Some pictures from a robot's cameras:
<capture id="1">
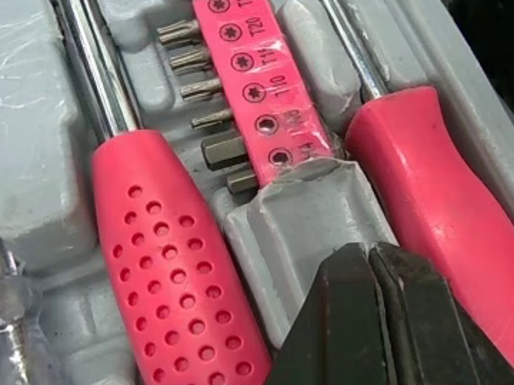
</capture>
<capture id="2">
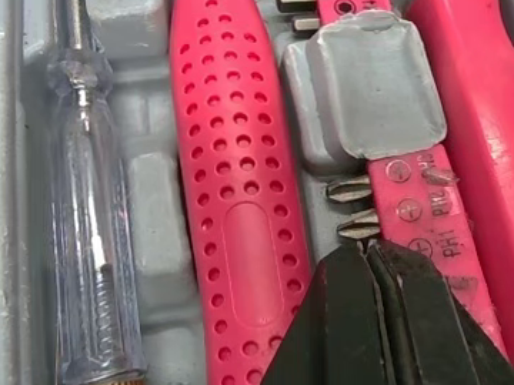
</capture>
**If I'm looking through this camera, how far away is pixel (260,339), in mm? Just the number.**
95

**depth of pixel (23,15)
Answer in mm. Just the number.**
117

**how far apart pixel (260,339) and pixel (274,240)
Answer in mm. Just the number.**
18

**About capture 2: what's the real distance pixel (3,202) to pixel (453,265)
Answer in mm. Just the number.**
80

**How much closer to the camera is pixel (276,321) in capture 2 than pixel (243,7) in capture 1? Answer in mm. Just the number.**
25

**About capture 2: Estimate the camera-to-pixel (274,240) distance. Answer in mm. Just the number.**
102

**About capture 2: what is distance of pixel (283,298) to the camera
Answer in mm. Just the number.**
98

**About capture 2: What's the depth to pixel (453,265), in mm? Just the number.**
99

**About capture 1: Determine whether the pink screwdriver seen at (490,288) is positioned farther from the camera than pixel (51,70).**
No

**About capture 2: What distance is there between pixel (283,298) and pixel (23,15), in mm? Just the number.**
76

